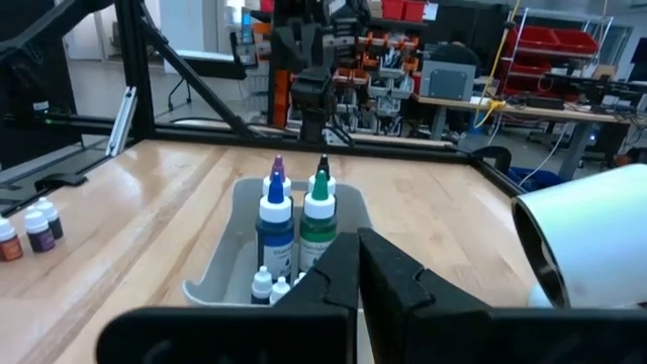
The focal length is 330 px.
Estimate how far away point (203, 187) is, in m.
0.520
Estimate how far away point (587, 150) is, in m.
3.274
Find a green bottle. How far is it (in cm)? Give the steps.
Location: (317, 225)
Edges: (300, 220), (336, 220)
Size in the image = 336 - 300 = 36 px
Actual size: about 3.2 cm
Depth = focal length * actual size / size in the image = 330 * 3.2 / 36 = 29.3 cm
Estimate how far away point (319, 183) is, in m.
0.287
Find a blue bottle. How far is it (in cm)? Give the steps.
Location: (275, 222)
Edges: (256, 226), (293, 226)
Size in the image = 293 - 256 = 37 px
Actual size: about 3.2 cm
Depth = focal length * actual size / size in the image = 330 * 3.2 / 37 = 28.5 cm
